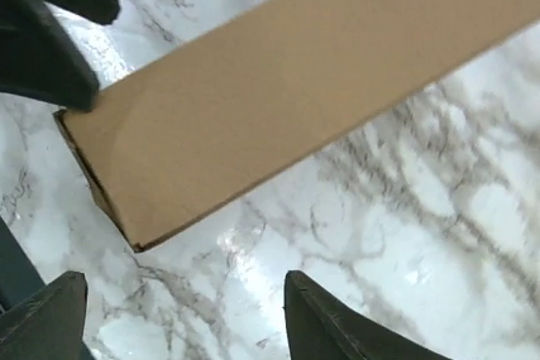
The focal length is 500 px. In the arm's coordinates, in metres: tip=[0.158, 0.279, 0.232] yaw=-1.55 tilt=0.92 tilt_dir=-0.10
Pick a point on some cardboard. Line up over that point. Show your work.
Cardboard: pixel (252, 97)
Going straight down, the gripper lands at: (148, 252)
Error right in the image ≈ 0.029 m
Error up in the image ≈ 0.063 m
Image right, in the arm's axes = (cos(yaw), sin(yaw)) = (cos(-1.55), sin(-1.55)) = (0.021, -1.000)
Image up, in the arm's axes = (-sin(yaw), cos(yaw)) = (1.000, 0.021)
Move = error right * image right + error up * image up = 0.029 * (0.021, -1.000) + 0.063 * (1.000, 0.021) = (0.064, -0.028) m
New position = tip + move = (0.158, 0.279) + (0.064, -0.028) = (0.222, 0.251) m
Length of the move = sqrt(0.064^2 + (-0.028)^2) = 0.070 m
Lined up before moving (within 0.02 m)? 0.070 >= 0.02, so no
